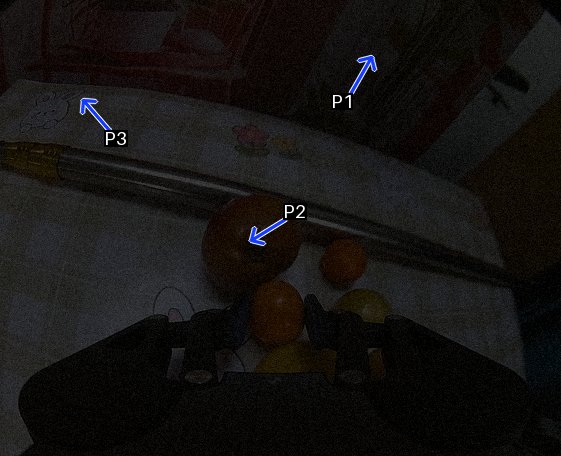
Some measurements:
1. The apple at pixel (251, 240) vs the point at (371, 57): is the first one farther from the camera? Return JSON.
{"answer": false}
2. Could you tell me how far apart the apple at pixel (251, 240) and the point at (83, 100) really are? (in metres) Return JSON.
{"answer_m": 0.281}
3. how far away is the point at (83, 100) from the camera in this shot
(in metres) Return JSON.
{"answer_m": 0.217}
